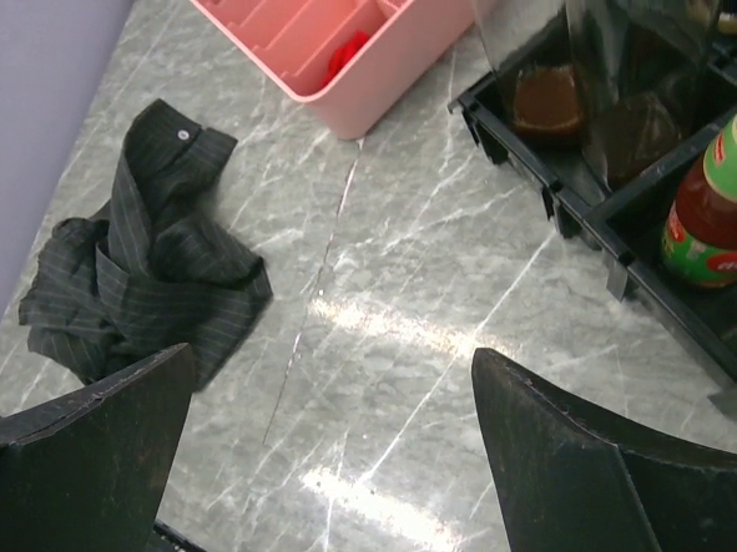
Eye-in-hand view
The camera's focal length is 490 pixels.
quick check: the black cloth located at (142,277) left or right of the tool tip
left
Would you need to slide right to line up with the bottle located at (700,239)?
yep
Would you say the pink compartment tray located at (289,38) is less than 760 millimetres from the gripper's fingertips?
yep
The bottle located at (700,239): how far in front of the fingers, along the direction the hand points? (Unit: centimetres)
10.4 centimetres
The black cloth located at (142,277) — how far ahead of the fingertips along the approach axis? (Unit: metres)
0.216 metres
